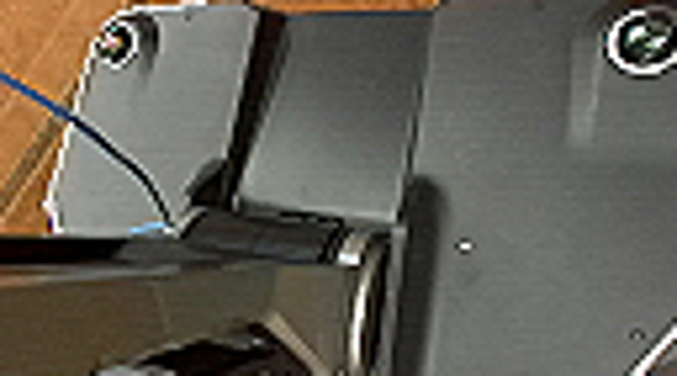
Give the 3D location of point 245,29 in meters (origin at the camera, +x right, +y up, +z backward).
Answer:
(-0.099, 0.171, -0.518)

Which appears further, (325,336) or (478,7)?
(478,7)

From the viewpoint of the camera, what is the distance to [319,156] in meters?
0.486

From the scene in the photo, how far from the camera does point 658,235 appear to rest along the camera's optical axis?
14.24 inches

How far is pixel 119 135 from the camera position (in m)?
0.542

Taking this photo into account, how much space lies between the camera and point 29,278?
0.451 feet

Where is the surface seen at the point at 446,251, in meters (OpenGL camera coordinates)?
(0.090, -0.053, -0.395)

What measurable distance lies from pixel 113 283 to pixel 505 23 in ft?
1.303

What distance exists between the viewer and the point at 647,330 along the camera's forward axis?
1.147 ft

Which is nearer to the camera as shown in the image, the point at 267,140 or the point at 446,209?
the point at 446,209

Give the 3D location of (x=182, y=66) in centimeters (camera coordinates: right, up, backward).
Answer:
(-17.3, 13.5, -53.5)

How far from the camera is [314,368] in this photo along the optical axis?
301 millimetres

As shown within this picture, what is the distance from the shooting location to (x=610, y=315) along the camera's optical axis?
359 millimetres

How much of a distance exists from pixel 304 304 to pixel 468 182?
195 millimetres

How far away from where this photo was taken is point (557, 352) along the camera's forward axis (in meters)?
0.362

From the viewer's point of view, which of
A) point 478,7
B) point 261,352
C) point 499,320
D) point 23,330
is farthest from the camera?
point 478,7

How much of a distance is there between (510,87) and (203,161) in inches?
12.04

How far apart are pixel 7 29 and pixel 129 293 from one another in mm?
1083

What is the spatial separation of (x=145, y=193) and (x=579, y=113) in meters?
0.427

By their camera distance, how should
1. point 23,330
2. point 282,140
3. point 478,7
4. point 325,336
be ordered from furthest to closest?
point 282,140 → point 478,7 → point 325,336 → point 23,330

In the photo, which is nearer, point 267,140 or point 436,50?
point 436,50

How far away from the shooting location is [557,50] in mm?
413

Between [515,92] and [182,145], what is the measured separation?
1.101 feet
